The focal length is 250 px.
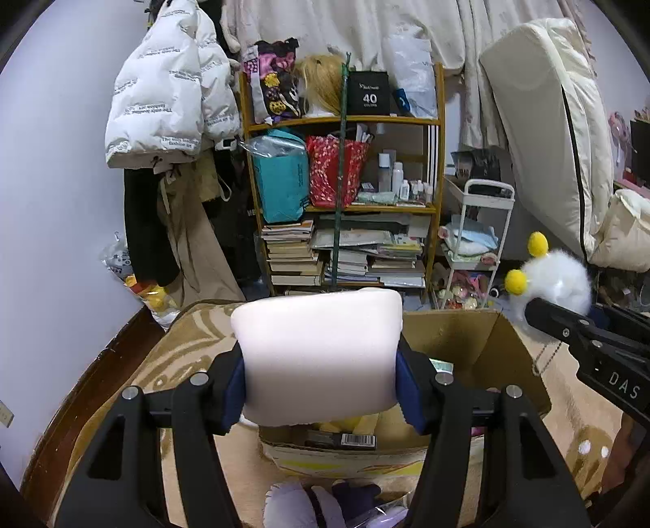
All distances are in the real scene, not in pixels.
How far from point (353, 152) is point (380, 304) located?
793mm

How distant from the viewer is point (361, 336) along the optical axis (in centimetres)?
9.0

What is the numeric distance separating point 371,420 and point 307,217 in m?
0.818

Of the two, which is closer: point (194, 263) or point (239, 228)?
point (194, 263)

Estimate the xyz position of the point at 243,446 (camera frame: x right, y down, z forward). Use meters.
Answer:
(-0.087, 0.205, 0.217)

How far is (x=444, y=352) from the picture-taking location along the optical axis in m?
0.267

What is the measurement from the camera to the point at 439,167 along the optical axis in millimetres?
741

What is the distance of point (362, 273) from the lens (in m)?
1.013

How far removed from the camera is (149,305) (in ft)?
2.892

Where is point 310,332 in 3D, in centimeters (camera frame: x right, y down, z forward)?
(-0.4, 2.5, 9.0)

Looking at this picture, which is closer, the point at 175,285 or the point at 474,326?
the point at 474,326

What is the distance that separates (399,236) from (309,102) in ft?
2.076

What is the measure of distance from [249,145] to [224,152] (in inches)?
10.02

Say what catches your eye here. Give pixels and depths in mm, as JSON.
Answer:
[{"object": "white puffer jacket", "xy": [171, 85], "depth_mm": 444}, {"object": "wooden bookshelf", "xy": [379, 209], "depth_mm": 862}]

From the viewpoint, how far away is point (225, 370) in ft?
0.259

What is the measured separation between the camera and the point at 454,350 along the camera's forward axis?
0.264 m

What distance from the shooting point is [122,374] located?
2.562 feet

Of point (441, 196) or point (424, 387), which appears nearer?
point (424, 387)
